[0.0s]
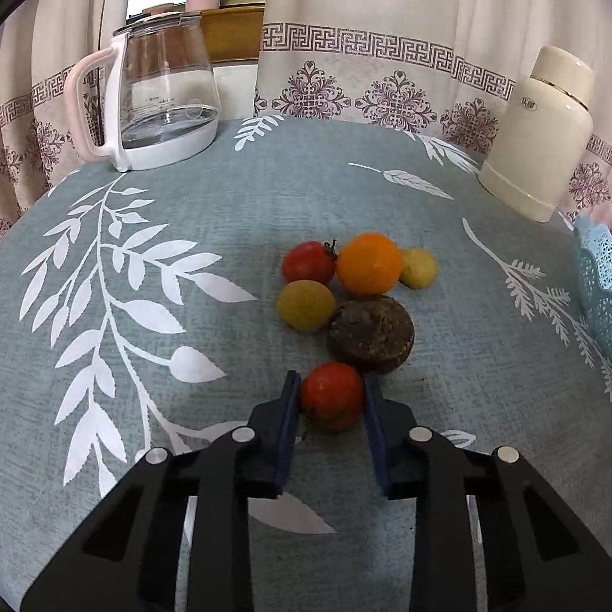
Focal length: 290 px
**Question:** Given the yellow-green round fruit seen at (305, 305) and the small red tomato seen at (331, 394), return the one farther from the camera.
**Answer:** the yellow-green round fruit

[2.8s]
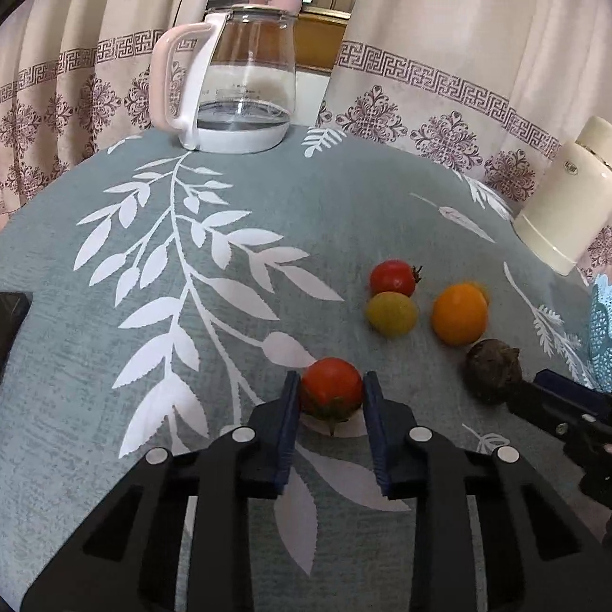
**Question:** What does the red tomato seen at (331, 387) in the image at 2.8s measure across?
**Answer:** approximately 1.1 inches

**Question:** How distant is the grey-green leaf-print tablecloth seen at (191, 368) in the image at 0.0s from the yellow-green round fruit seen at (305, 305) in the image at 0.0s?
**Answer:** approximately 2.5 inches

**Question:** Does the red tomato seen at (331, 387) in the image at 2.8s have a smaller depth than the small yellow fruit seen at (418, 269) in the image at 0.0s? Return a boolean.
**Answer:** true

